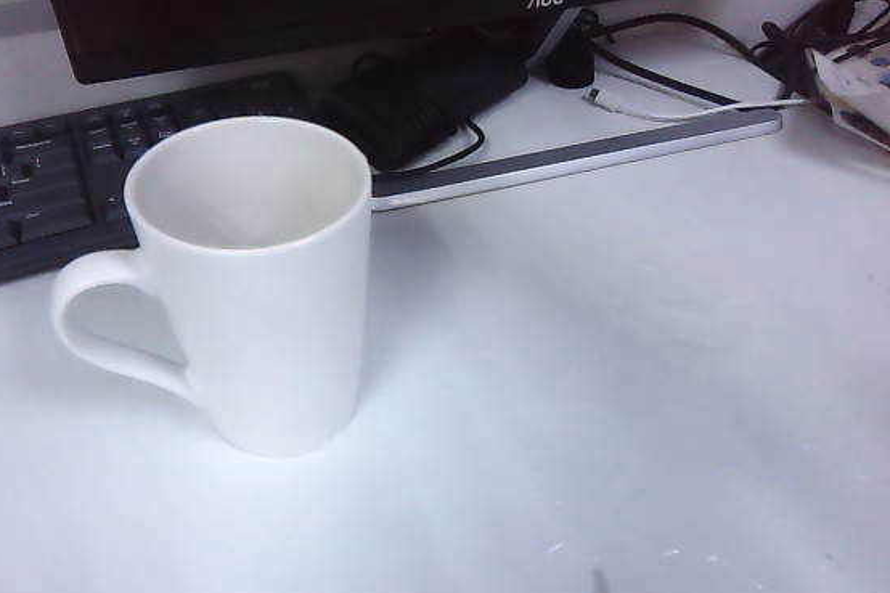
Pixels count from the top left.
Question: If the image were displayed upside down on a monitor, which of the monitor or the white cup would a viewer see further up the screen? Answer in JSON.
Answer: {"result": "the white cup"}

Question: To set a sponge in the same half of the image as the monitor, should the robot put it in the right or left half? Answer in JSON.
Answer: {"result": "left"}

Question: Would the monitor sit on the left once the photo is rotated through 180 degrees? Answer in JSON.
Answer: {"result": "no"}

